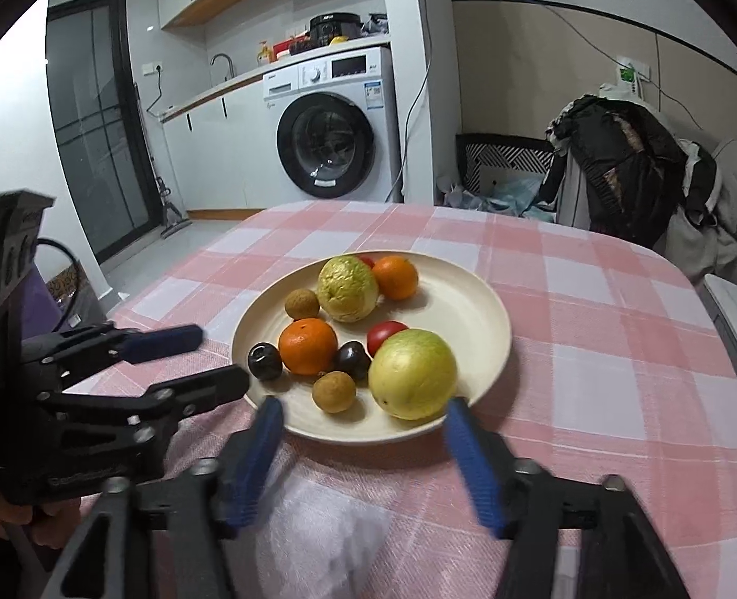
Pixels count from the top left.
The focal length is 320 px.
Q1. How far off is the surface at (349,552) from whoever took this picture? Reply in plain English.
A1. Depth: 0.117 m.

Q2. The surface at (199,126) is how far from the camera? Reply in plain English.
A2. 1.572 m from the camera.

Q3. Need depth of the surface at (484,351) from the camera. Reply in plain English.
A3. Somewhere near 0.201 m.

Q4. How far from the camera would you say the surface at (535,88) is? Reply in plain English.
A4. About 1.115 m.

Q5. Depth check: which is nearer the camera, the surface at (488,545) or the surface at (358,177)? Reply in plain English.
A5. It's the surface at (488,545).

